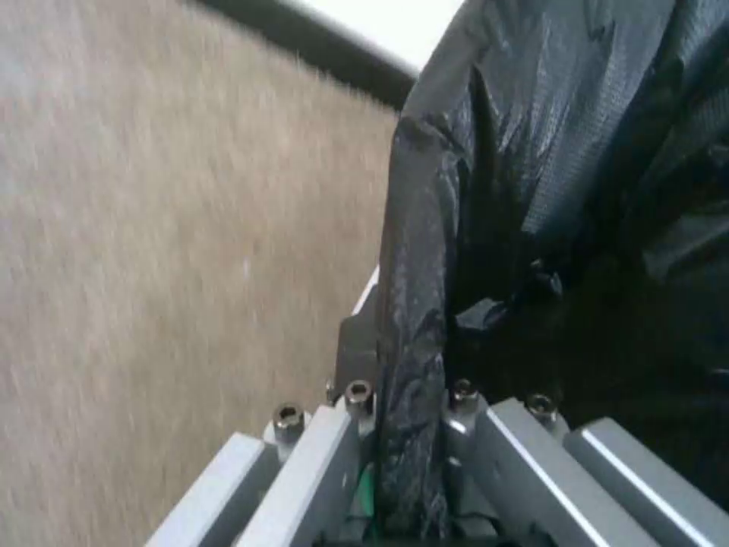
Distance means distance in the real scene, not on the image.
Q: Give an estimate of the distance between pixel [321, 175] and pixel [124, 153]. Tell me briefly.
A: roughly 205 mm
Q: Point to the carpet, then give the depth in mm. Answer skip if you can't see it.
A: [168, 229], 367 mm
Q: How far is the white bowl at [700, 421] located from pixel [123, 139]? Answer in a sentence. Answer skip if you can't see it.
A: skip
